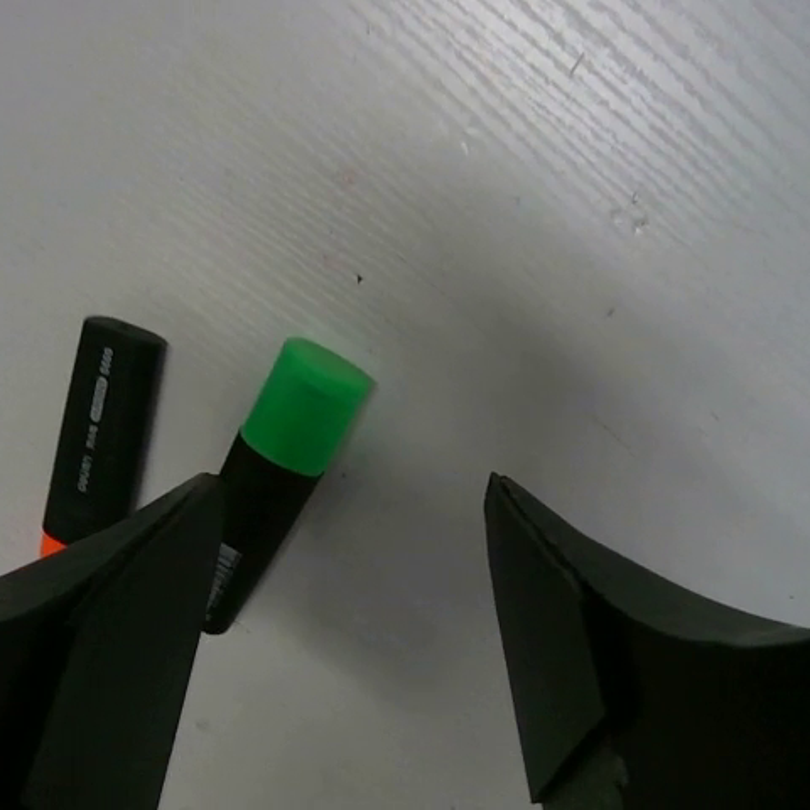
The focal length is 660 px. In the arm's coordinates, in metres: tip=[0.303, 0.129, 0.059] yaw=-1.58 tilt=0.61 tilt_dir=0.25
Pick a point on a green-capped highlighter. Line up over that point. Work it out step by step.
Green-capped highlighter: at (292, 431)
Where the gripper would land: (388, 424)
Gap right in the picture ≈ -0.025 m
Gap up in the picture ≈ 0.002 m
Picture right, in the arm's axes = (cos(yaw), sin(yaw)) = (cos(-1.58), sin(-1.58)) = (-0.009, -1.000)
Picture up, in the arm's axes = (-sin(yaw), cos(yaw)) = (1.000, -0.009)
Move = gap right * picture right + gap up * picture up = -0.025 * (-0.009, -1.000) + 0.002 * (1.000, -0.009) = (0.002, 0.025) m
New position = tip + move = (0.303, 0.129) + (0.002, 0.025) = (0.305, 0.154) m
Length of the move = sqrt(0.002^2 + 0.025^2) = 0.025 m
Lined up already (within 0.02 m)? 0.025 >= 0.02, so no
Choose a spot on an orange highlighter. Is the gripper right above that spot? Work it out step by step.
Orange highlighter: at (113, 392)
Where the gripper would land: (388, 424)
Gap right in the picture ≈ -0.080 m
Gap up in the picture ≈ 0.008 m
Picture right, in the arm's axes = (cos(yaw), sin(yaw)) = (cos(-1.58), sin(-1.58)) = (-0.009, -1.000)
Picture up, in the arm's axes = (-sin(yaw), cos(yaw)) = (1.000, -0.009)
Move = gap right * picture right + gap up * picture up = -0.080 * (-0.009, -1.000) + 0.008 * (1.000, -0.009) = (0.009, 0.080) m
New position = tip + move = (0.303, 0.129) + (0.009, 0.080) = (0.312, 0.209) m
Length of the move = sqrt(0.009^2 + 0.080^2) = 0.081 m
Lined up (within 0.02 m)? 0.081 >= 0.02, so no
